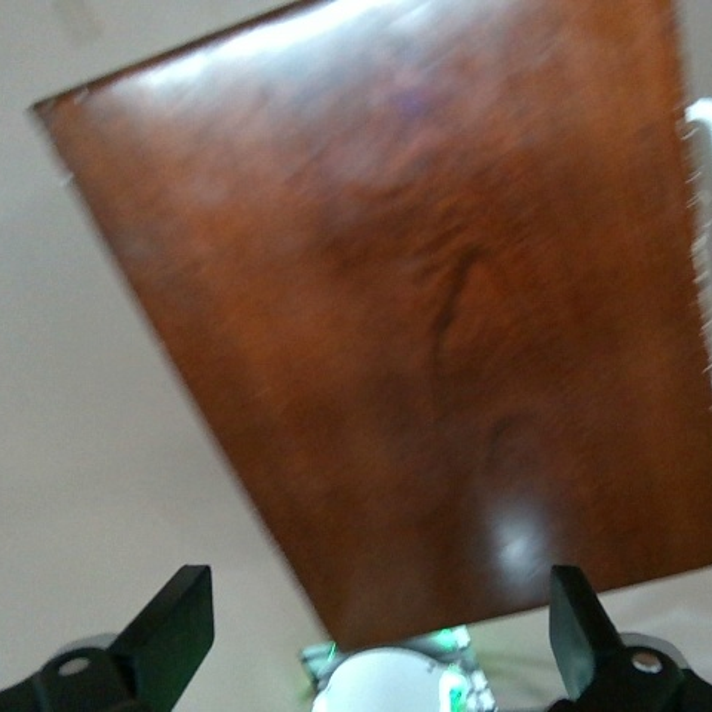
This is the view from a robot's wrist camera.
What lateral offset do the fingertips have to make up to be aligned with the handle @ [708, 114] in cm? Answer in JSON. Use signs: + is right. Answer: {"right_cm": 16.3}
Distance the end effector must still advance to come level with the handle @ [708, 114] in cm? Answer in JSON. Answer: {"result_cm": 15.4}
Looking at this wrist-camera photo, should the end effector go up or down to be pointed right at the handle @ [708, 114]? Answer in JSON. Answer: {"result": "up"}
